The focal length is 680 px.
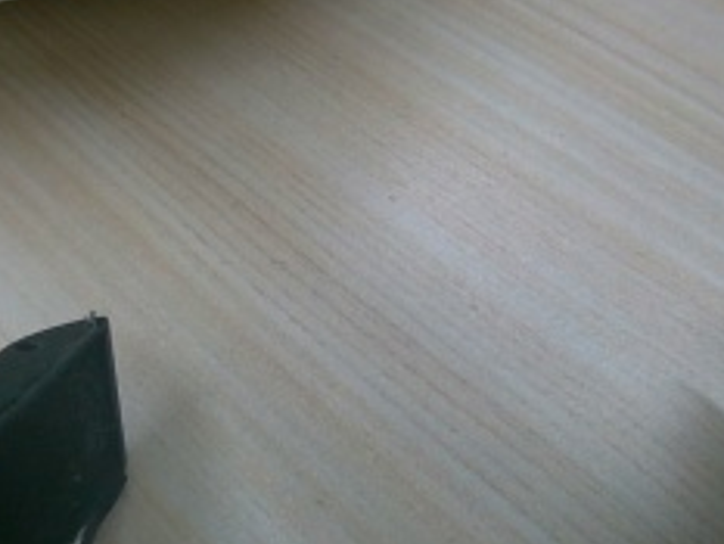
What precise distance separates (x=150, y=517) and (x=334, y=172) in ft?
0.211

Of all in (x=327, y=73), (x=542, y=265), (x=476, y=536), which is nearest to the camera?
(x=476, y=536)

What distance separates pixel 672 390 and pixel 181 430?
7.4cm

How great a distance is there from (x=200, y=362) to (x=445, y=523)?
4.4 cm

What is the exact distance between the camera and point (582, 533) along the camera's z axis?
91mm

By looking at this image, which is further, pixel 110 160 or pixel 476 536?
pixel 110 160

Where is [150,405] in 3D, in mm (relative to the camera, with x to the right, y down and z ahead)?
(-32, 20, 102)

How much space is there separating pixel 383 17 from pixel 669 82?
59 millimetres

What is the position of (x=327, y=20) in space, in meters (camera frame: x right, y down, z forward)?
(-0.007, -0.052, 0.142)

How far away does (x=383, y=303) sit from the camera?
10.9 cm

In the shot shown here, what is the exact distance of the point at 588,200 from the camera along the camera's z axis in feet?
0.387

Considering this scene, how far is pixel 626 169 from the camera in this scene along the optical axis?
0.121 m

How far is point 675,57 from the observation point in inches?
5.28

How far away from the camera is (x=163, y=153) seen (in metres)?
0.125

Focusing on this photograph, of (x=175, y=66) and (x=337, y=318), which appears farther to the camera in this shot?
(x=175, y=66)

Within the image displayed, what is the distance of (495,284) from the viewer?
4.34 inches

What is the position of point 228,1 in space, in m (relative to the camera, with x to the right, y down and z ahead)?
(-0.028, -0.057, 0.145)

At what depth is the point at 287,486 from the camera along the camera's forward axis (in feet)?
0.313

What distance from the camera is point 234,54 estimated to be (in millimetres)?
137

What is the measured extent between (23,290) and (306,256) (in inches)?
1.85

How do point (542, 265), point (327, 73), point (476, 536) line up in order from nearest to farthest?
point (476, 536), point (542, 265), point (327, 73)

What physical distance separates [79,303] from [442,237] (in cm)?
6.1

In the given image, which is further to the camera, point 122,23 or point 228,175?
point 122,23
